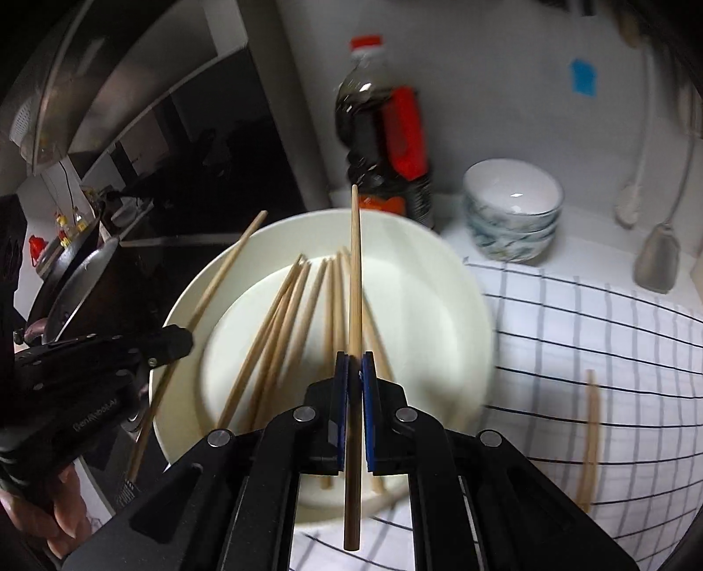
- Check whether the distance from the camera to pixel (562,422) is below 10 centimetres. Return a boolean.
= False
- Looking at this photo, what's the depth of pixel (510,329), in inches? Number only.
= 9.2
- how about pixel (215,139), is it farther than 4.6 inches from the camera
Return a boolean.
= True
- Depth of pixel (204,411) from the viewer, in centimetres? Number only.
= 21.9
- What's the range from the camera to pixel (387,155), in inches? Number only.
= 9.7
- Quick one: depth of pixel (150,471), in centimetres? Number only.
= 18.9
